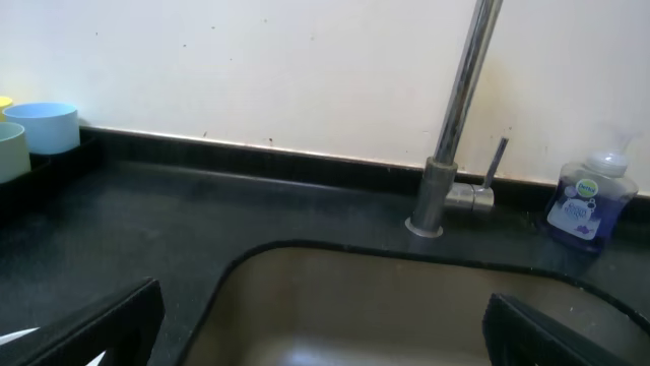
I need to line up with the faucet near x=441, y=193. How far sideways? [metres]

0.136 m right

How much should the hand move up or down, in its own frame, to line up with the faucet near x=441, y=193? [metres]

0.121 m down

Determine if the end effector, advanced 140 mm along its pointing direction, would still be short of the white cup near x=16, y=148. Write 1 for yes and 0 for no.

1

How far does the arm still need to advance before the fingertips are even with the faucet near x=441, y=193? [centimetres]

28.1 cm

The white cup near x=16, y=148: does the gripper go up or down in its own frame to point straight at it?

down

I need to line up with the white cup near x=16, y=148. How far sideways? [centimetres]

34.8 cm left

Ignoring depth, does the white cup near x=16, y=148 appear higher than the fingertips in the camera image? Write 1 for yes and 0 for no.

1

